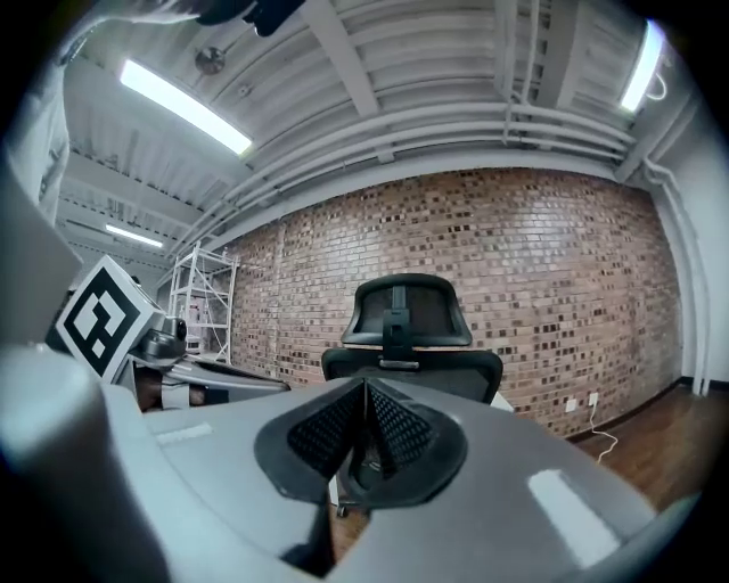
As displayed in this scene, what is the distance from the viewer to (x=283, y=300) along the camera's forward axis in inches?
65.23

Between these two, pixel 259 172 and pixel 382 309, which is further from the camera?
pixel 259 172

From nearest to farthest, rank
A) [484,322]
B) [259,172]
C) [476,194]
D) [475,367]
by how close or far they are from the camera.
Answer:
[475,367], [484,322], [476,194], [259,172]

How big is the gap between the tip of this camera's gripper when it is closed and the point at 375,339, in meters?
0.342

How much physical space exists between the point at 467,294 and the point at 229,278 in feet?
9.384

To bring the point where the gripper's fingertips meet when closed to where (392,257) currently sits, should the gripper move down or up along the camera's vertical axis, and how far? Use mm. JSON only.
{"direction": "up", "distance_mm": 325}

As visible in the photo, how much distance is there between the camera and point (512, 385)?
0.870 meters

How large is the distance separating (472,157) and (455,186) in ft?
1.326

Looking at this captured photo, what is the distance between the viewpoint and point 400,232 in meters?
1.336

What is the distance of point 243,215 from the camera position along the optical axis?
221.7 centimetres

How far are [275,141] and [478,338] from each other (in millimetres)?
2634

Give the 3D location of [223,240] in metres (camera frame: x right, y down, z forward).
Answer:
(-2.439, -0.892, 2.404)

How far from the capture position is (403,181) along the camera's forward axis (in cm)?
140.3

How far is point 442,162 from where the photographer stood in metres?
1.291

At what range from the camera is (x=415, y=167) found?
1380mm

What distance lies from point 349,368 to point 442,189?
1.522 meters

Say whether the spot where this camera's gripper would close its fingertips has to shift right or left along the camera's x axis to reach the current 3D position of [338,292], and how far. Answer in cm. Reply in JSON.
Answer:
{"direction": "left", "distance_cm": 22.1}

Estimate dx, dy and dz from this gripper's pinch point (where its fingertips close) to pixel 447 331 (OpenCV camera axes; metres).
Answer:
(0.209, 0.045, 0.294)

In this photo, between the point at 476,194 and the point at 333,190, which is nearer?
the point at 476,194

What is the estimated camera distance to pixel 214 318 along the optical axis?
2.098m

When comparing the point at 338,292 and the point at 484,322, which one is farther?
the point at 338,292

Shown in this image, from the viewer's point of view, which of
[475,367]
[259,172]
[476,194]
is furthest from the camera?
[259,172]

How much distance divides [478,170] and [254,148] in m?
2.341

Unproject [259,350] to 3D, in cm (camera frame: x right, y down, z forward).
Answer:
(-118.6, 63.9, 168.6)

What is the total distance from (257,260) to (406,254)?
177.5 centimetres

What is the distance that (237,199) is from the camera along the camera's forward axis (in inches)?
69.61

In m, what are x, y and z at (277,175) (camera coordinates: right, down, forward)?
(-1.060, -1.399, 1.699)
